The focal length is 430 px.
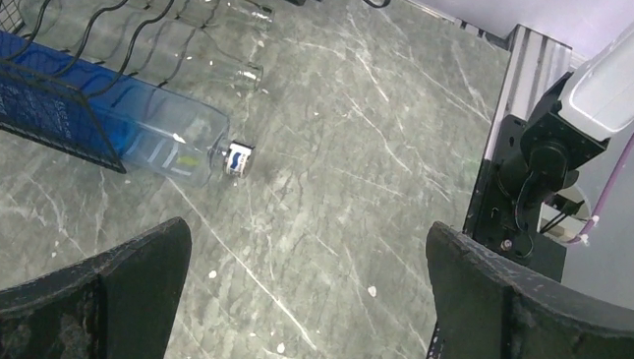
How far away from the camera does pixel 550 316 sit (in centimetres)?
6.9

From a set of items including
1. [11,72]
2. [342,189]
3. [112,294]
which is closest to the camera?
[112,294]

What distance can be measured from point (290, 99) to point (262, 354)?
0.29 metres

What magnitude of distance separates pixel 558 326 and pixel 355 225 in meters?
0.40

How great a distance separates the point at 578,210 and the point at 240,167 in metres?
0.41

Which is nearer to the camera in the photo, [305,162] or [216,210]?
[216,210]

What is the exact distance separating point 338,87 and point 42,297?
48.8 centimetres

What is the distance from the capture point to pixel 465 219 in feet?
1.61

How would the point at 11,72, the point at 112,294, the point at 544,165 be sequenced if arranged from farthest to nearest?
the point at 544,165
the point at 11,72
the point at 112,294

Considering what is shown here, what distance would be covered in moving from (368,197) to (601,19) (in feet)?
1.49

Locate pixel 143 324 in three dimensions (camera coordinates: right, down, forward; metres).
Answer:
(-0.045, 0.038, 0.111)

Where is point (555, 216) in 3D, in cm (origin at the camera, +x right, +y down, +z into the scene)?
(28.6, 4.5, 50.1)

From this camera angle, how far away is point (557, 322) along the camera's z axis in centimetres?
6.6

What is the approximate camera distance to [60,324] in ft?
0.25

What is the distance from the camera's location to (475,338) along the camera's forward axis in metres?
0.10

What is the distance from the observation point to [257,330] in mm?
397

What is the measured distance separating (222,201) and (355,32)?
306 millimetres

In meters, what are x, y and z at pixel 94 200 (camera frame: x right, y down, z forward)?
(-0.220, 0.021, 0.422)

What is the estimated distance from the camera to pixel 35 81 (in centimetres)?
33.3

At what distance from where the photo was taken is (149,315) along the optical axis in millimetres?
114

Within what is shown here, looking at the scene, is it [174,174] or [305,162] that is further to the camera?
[305,162]

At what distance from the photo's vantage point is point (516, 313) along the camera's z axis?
3.16 inches

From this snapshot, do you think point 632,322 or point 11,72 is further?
point 11,72
